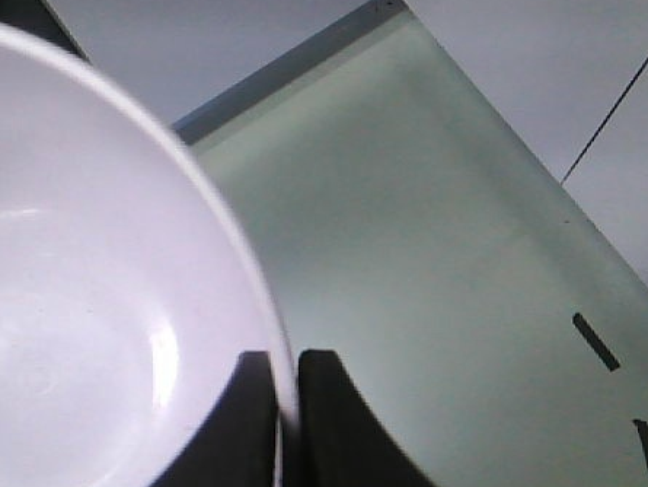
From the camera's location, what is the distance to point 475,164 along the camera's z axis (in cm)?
121.1

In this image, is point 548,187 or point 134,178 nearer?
point 134,178

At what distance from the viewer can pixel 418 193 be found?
1.203 metres

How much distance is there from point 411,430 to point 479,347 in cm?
16.4

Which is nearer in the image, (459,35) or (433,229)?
(459,35)

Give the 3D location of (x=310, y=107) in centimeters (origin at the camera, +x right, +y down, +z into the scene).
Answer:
(-2.4, -24.0, 126.7)

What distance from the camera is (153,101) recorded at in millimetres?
1058

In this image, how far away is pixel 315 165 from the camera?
48.52 inches

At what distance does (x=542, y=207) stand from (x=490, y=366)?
0.891ft

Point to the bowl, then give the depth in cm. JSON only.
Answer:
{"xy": [16, 320], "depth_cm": 16.2}

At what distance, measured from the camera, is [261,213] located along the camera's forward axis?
1.213 m

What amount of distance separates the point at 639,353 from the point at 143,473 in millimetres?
1091

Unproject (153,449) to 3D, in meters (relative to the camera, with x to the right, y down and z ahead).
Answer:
(-0.037, 0.044, 0.156)

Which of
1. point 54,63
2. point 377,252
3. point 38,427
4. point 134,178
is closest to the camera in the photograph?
point 54,63

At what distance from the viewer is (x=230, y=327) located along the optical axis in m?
0.141

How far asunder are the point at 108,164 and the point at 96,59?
837 millimetres

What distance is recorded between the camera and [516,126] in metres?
1.091

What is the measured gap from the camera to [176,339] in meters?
0.153
